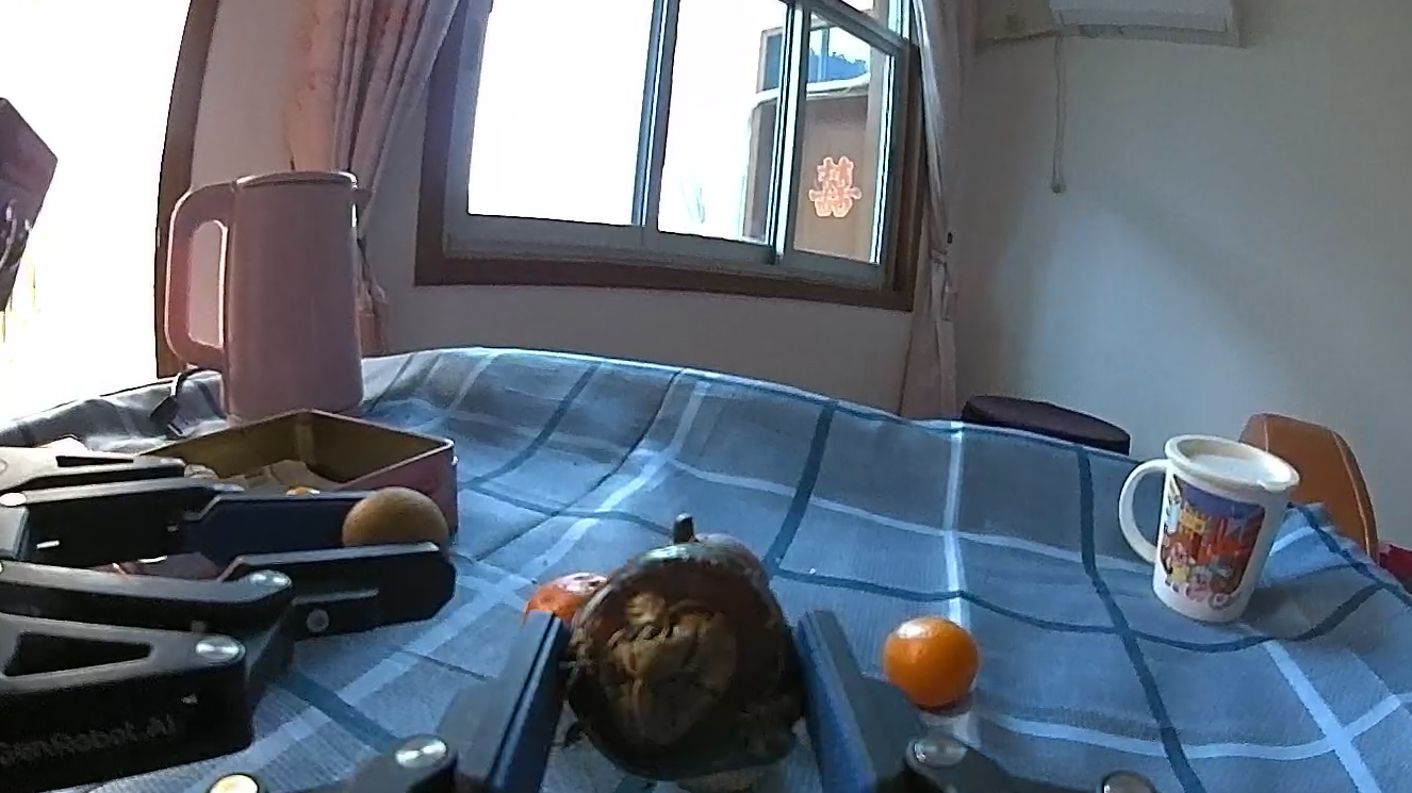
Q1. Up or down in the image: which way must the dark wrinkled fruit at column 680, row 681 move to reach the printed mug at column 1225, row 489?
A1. Up.

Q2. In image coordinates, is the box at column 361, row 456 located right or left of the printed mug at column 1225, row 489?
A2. Left.

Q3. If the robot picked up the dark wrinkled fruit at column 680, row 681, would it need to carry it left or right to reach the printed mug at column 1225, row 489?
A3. Right.

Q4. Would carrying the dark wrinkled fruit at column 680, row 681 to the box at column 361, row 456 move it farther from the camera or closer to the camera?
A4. Farther.

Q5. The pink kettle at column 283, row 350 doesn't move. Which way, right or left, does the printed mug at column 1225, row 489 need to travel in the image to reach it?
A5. Left.

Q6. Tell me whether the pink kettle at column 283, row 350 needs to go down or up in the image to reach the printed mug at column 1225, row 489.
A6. Down.

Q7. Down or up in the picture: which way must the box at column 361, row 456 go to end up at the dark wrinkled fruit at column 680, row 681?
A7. Down.

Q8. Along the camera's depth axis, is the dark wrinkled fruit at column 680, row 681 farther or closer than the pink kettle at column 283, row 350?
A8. Closer.

